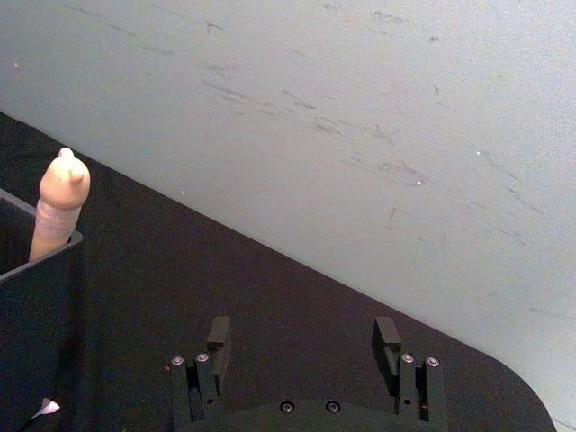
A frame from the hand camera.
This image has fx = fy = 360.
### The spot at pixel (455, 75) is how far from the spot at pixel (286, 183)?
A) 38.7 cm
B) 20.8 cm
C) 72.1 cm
B

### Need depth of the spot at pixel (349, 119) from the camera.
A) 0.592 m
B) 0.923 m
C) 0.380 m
C

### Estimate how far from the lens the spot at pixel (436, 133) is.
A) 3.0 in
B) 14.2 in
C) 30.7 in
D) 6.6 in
B

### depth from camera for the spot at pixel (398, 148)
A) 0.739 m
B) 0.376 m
B

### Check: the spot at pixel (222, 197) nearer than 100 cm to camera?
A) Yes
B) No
A

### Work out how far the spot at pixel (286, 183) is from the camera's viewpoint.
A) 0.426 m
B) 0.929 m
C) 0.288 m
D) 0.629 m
A

